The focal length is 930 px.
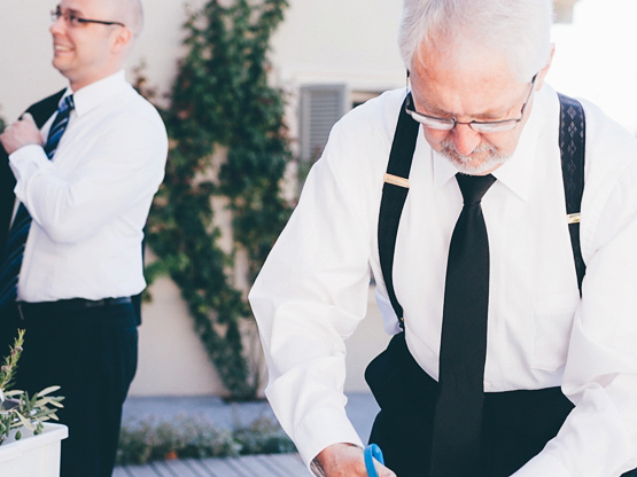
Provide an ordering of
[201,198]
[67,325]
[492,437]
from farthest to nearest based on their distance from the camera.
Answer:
[201,198] > [67,325] > [492,437]

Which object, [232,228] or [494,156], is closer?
[494,156]

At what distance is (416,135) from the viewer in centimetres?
179

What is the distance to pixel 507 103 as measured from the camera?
156 cm

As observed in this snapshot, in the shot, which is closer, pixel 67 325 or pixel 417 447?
pixel 417 447

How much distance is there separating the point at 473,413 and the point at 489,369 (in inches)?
4.2

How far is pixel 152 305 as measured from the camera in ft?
22.0

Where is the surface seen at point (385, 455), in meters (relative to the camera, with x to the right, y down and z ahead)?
(0.14, 0.45, 1.89)

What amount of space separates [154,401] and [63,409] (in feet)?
13.4

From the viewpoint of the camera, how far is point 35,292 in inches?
106

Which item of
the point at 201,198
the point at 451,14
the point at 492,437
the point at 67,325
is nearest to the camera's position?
the point at 451,14

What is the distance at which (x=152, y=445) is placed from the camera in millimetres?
4806

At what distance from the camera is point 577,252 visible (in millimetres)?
1715

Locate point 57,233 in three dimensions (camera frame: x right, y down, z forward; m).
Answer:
(-0.73, -0.01, 2.60)

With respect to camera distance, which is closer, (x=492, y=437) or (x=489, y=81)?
(x=489, y=81)

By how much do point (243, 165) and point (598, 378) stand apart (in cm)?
527

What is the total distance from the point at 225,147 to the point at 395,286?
514 cm

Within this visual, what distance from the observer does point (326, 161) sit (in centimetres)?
182

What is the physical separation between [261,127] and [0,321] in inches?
170

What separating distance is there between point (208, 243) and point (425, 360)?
495 centimetres

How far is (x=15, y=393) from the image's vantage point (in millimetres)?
1844

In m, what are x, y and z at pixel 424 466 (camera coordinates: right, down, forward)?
(0.21, 0.44, 1.80)

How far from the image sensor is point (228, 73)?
6.65 meters
